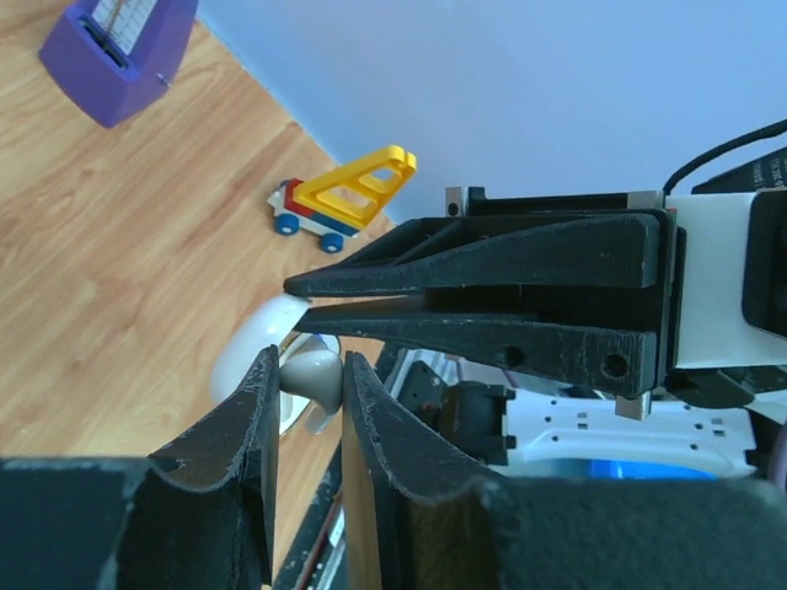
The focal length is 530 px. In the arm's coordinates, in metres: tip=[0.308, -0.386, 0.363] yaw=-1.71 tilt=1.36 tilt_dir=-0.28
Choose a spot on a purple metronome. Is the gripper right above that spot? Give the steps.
Purple metronome: pixel (118, 39)
Where the gripper would land: (66, 472)
Error right in the image ~ -0.044 m (measured in the arm's xy plane; from this camera angle, the point appears right of the landing spot)
Error up in the image ~ 0.353 m
Image right, in the arm's axes = (cos(yaw), sin(yaw)) = (cos(-1.71), sin(-1.71)) = (-0.139, -0.990)
Image up, in the arm's axes = (-sin(yaw), cos(yaw)) = (0.990, -0.139)
Move = error right * image right + error up * image up = -0.044 * (-0.139, -0.990) + 0.353 * (0.990, -0.139) = (0.356, -0.006) m
Target = tip + move = (0.308, -0.386) + (0.356, -0.006) = (0.664, -0.392) m
Distance to move = sqrt(0.356**2 + (-0.006)**2) = 0.356 m
Lined up (within 0.02 m)? 0.356 >= 0.02, so no
